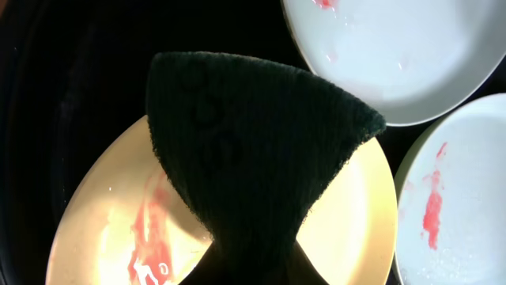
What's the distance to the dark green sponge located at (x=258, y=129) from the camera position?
Around 5.8 cm.
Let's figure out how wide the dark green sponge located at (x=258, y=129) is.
roughly 5.2 cm
